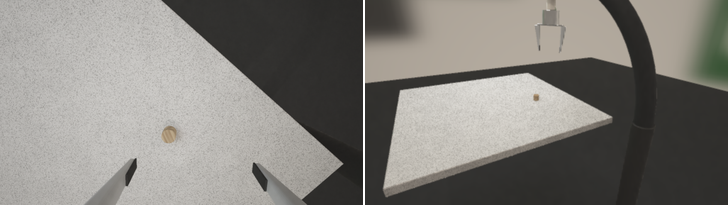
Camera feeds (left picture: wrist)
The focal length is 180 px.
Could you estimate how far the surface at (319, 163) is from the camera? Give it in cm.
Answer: Around 42.1 cm.
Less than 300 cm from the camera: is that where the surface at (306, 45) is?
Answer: Yes.
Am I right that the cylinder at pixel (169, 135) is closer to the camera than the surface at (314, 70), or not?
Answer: Yes.
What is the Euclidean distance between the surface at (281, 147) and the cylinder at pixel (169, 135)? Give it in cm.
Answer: Around 25.7 cm.
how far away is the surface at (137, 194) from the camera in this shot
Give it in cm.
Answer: Around 46.0 cm.
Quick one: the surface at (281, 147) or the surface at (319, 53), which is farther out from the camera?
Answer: The surface at (319, 53).
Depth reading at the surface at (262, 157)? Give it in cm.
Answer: Around 42.5 cm.
